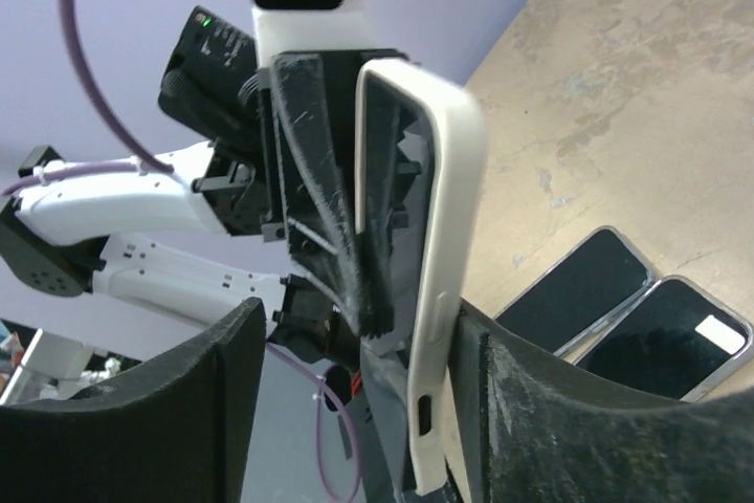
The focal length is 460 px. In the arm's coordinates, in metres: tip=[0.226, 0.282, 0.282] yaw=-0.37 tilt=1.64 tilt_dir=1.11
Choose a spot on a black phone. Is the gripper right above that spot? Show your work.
Black phone: pixel (597, 282)
Where the gripper would land: (723, 479)
Offset right in the picture ≈ -0.011 m
Offset up in the picture ≈ 0.155 m
Picture right, in the arm's axes = (cos(yaw), sin(yaw)) = (cos(-0.37), sin(-0.37)) = (0.932, -0.362)
Picture up, in the arm's axes = (-sin(yaw), cos(yaw)) = (0.362, 0.932)
Move = offset right × picture right + offset up × picture up = -0.011 × (0.932, -0.362) + 0.155 × (0.362, 0.932) = (0.046, 0.148) m
New position = tip + move = (0.226, 0.282) + (0.046, 0.148) = (0.272, 0.430) m
Distance to move = √(0.046² + 0.148²) = 0.155 m
Lined up (within 0.02 m)? 0.155 ≥ 0.02, so no
